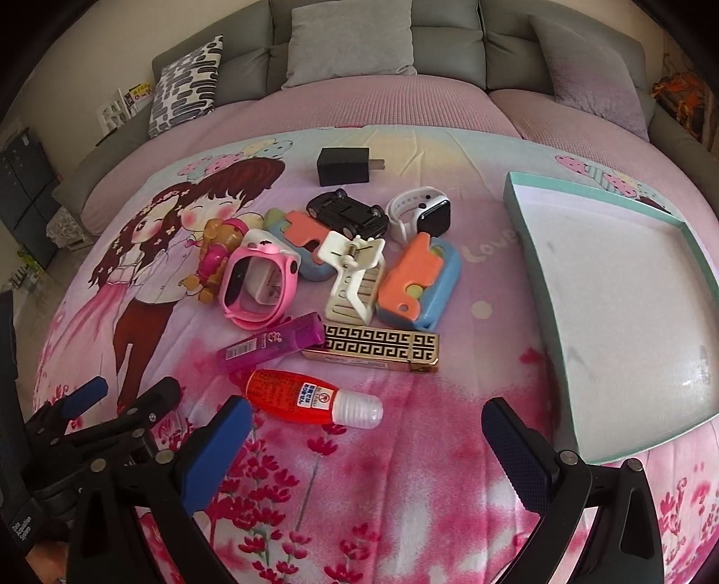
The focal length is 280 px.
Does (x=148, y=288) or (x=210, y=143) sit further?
(x=210, y=143)

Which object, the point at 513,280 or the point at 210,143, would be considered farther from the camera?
the point at 210,143

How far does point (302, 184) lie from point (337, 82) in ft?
1.818

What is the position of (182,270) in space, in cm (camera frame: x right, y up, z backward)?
(-18.2, 4.7, -22.9)

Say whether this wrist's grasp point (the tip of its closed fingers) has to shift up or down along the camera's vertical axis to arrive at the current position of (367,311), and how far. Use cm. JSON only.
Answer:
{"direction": "up", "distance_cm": 4.1}

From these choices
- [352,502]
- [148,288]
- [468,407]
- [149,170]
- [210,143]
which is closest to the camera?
[352,502]

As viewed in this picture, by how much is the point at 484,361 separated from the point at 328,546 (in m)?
0.138

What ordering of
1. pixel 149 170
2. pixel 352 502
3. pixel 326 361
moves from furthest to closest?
1. pixel 149 170
2. pixel 326 361
3. pixel 352 502

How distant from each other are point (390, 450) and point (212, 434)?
0.302 ft

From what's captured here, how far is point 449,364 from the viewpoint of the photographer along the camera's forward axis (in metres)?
0.156

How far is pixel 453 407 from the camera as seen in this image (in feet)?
0.465

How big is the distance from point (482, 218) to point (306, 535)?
263 millimetres

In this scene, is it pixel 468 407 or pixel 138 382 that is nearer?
pixel 468 407

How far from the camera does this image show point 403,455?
0.132m

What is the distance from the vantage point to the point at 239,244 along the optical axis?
20.7cm

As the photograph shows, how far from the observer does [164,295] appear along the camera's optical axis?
0.702 feet

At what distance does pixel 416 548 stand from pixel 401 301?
5.50 inches

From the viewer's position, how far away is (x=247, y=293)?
197 mm

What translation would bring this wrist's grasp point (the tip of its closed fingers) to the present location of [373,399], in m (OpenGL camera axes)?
(0.003, -0.006, -0.010)

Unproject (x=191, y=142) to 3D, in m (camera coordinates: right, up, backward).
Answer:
(-0.490, 0.495, -0.548)

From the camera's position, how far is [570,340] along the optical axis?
5.81 inches

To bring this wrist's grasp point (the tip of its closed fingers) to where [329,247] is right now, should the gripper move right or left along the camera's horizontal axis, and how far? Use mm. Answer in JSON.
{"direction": "left", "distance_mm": 21}

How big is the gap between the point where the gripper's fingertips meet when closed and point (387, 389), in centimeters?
2.8

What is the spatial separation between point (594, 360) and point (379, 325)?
152 millimetres

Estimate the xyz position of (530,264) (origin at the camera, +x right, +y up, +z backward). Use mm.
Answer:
(117, 37, -168)

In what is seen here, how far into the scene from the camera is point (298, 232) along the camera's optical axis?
0.673 ft

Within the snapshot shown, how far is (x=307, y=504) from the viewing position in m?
0.121
